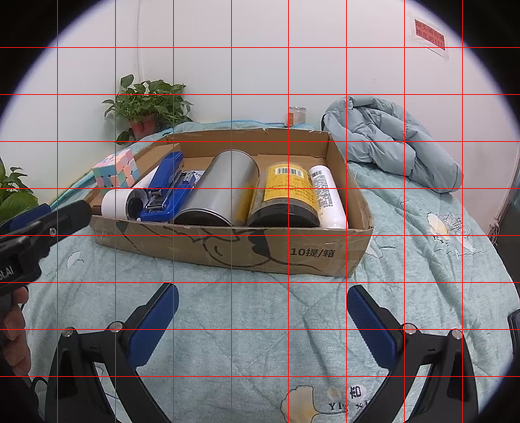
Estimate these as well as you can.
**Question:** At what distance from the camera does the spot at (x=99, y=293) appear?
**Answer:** about 0.189 m

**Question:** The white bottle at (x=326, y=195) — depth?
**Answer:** about 0.262 m

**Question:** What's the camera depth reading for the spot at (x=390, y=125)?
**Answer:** about 0.412 m

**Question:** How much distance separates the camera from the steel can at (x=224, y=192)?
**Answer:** about 0.221 m

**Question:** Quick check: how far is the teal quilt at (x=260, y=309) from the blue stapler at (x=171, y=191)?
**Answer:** about 0.189 m

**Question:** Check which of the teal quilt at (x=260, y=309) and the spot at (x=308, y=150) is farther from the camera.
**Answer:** the spot at (x=308, y=150)

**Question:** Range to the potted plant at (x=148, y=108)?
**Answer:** about 0.693 m

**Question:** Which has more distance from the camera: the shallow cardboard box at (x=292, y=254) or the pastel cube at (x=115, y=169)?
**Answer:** the pastel cube

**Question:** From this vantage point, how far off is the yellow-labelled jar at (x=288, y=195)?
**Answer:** about 0.198 m

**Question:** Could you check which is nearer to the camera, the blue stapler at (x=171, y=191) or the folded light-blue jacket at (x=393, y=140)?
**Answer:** the blue stapler

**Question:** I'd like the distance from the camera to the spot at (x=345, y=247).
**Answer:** about 0.188 m

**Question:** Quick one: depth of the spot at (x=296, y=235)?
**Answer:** about 0.185 m

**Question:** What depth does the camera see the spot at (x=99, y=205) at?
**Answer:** about 0.245 m

